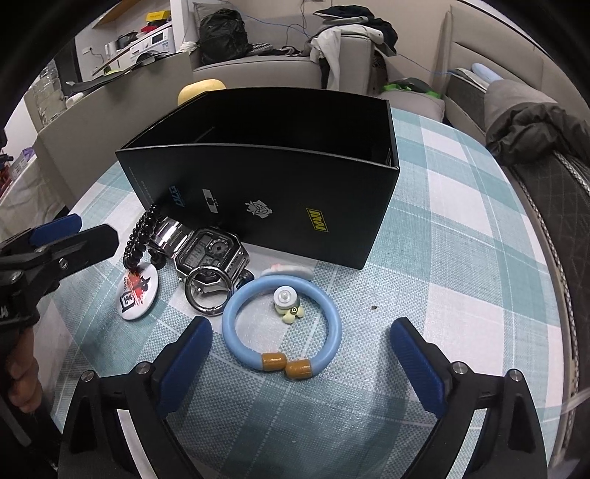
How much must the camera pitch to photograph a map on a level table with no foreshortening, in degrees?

39

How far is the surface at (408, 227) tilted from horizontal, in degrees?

0

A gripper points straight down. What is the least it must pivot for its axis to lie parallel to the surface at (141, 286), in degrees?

86

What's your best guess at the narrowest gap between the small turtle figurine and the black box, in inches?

1.0

